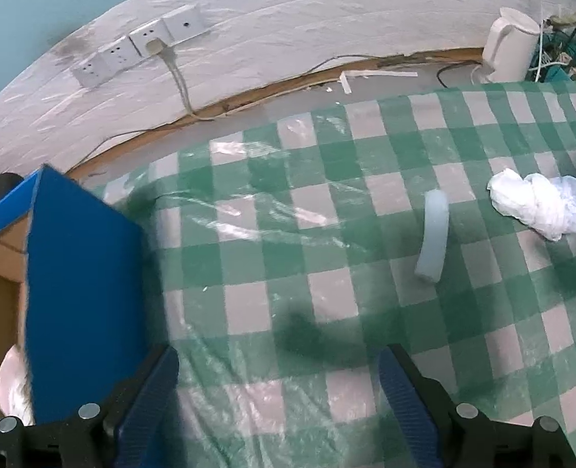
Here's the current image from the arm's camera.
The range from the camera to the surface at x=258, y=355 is 19.7 centimeters.
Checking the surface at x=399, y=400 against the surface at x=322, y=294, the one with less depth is the surface at x=399, y=400.
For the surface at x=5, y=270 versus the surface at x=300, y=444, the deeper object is the surface at x=5, y=270.
